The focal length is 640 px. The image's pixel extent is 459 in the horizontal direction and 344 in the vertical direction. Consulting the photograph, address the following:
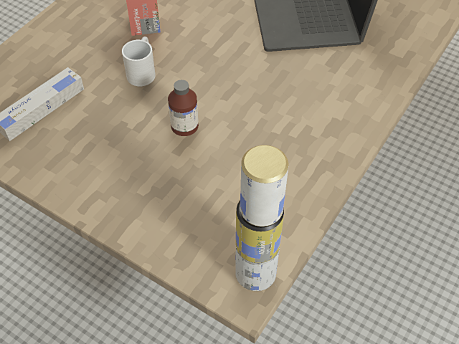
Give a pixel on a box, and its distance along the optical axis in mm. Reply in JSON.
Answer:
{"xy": [39, 103], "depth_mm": 1363}

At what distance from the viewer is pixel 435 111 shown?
220.5cm

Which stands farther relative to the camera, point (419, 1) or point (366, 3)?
point (419, 1)

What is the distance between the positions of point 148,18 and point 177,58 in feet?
0.388

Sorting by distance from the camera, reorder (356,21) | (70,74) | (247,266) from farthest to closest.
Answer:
(356,21) → (70,74) → (247,266)

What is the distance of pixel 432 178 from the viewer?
203.9cm

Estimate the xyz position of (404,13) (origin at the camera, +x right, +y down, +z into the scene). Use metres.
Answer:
(0.434, -0.393, 1.593)

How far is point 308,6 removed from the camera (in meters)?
1.588

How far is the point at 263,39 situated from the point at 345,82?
0.224m

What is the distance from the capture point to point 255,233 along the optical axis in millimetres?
980

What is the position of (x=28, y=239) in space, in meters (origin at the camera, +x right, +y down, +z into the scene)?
(-0.597, 0.199, 1.908)

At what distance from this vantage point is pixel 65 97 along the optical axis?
1.408 metres

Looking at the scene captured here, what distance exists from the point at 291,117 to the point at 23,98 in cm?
57.5

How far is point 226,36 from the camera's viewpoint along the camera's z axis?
1543mm

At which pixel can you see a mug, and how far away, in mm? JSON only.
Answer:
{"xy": [141, 67], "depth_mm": 1401}

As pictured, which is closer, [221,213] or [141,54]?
[221,213]

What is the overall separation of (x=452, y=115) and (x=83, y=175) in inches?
55.04

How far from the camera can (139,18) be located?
1.507m

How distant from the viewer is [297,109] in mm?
1406
